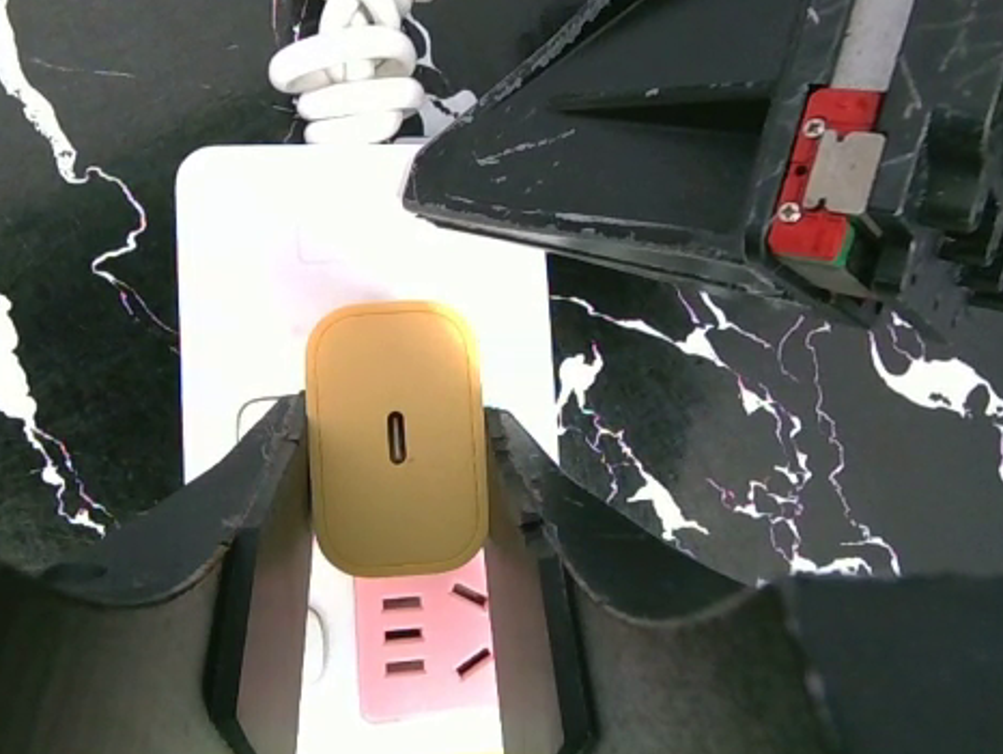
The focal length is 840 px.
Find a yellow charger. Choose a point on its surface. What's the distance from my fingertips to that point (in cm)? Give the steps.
Where the fingertips would meet: at (403, 433), depth ≈ 14.9 cm
Yellow charger: at (394, 382), depth ≈ 13.4 cm
Forward = object depth − fingertip depth = 13.4 − 14.9 = -1.5 cm
Right of the fingertips ≈ -0.1 cm
Down from the fingertips ≈ -1.0 cm
Total distance = √(forward² + right² + down²) = √((-1.5)² + (-0.1)² + (-1.0)²) = 1.8 cm
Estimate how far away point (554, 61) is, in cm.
15.3
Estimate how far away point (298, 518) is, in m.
0.119
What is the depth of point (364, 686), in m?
0.162
